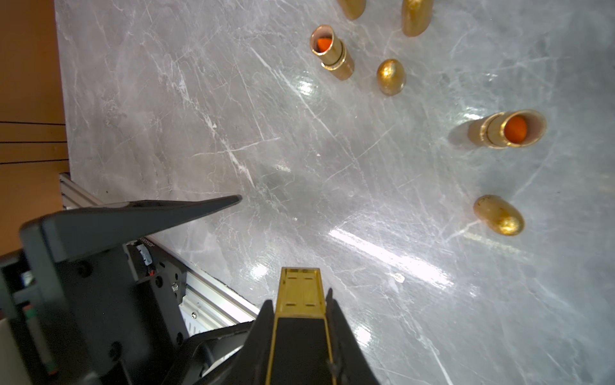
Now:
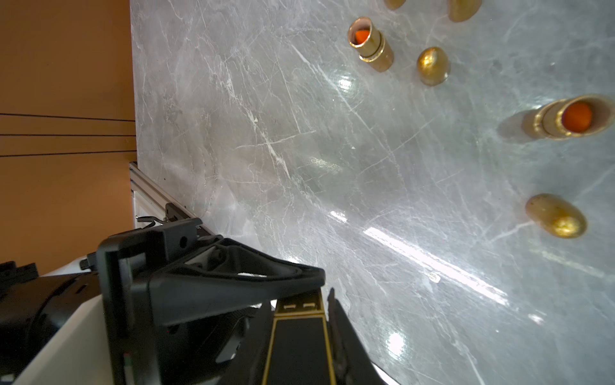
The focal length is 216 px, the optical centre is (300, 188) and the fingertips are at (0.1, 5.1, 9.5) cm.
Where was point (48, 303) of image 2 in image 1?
out of view
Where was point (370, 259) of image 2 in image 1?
[339, 265]
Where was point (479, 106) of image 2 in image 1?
[432, 115]
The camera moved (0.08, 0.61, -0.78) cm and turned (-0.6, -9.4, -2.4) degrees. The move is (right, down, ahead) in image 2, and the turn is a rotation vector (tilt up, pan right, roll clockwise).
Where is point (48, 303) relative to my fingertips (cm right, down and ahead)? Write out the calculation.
Match in image 1: out of view, so can't triangulate
Depth by eye ≈ 12.4 cm
Right of the camera ≈ -14.6 cm
Down from the camera ≈ 6.2 cm
From the fingertips = (right, down, depth) − fingertips = (-14.6, 6.2, 12.4) − (0.1, 5.1, 9.5) = (-14.7, 1.1, 2.9) cm
Is that point where the fingertips would close? no
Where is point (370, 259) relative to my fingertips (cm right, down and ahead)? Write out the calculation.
Match in image 1: (339, 265)
Lens distortion: small
Without the rotation = (339, 265) rotated by (0.6, 9.4, 2.4) degrees = (373, 268)
Parallax in y = 268 − 259 = 9 px, too small to triangulate
Depth by eye ≈ 22.1 cm
Right of the camera ≈ 7.2 cm
Down from the camera ≈ 6.8 cm
From the fingertips = (right, down, depth) − fingertips = (7.2, 6.8, 22.1) − (0.1, 5.1, 9.5) = (7.1, 1.7, 12.6) cm
Is that point where the fingertips would close? no
